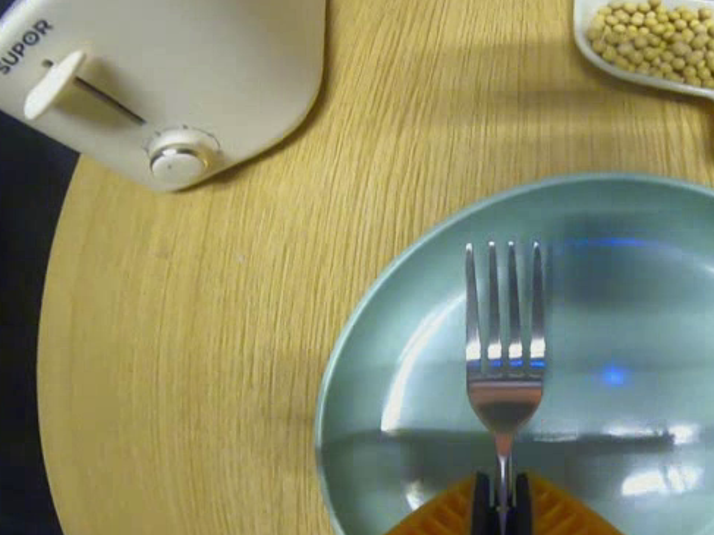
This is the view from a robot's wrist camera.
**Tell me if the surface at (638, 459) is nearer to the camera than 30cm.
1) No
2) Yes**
2

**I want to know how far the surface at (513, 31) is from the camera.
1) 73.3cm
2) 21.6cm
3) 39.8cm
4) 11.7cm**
2

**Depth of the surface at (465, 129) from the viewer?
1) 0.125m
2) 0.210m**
2

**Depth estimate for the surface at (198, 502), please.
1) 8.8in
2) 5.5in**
1

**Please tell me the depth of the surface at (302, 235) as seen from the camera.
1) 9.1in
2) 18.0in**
1

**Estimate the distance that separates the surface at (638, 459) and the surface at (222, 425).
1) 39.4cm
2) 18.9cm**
2

